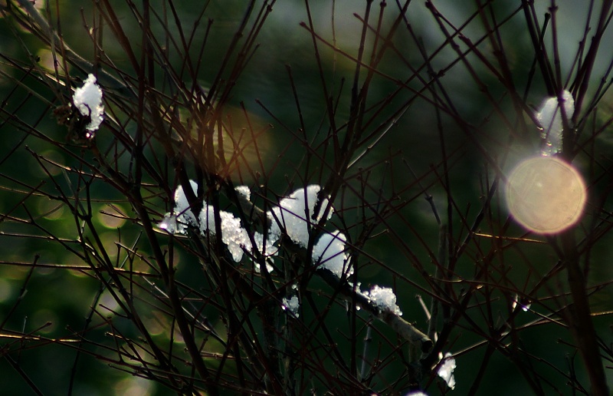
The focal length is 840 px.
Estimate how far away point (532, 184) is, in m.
0.518
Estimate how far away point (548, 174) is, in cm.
50.3
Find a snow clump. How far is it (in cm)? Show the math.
Pixel: (90, 103)
Opposite edges: (87, 76), (93, 136)
Apparent span = sqrt((93 - 87)^2 + (136 - 76)^2) = 60 px
True span ≈ 3.9 cm
Distance = focal length * true span / apparent span = 840 * 3.9 / 60 = 54.6 cm
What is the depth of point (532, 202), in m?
0.513
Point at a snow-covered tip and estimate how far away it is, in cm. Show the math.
Pixel: (554, 121)
Opposite edges: (545, 155), (565, 90)
Apparent span = sqrt((565 - 545)^2 + (155 - 90)^2) = 68 px
True span ≈ 4.2 cm
Distance = focal length * true span / apparent span = 840 * 4.2 / 68 = 51.9 cm
